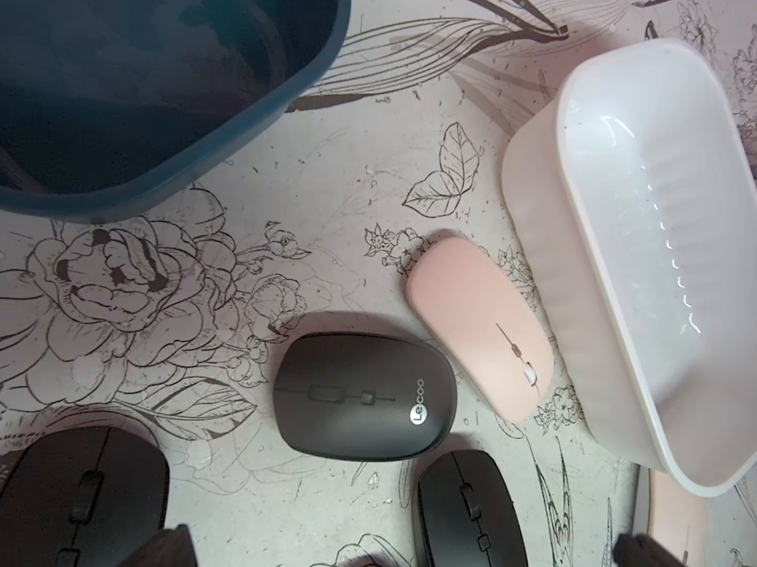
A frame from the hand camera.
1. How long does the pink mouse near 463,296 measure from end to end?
Estimated 4.2 in.
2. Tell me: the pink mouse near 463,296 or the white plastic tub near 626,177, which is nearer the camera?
The pink mouse, it seems.
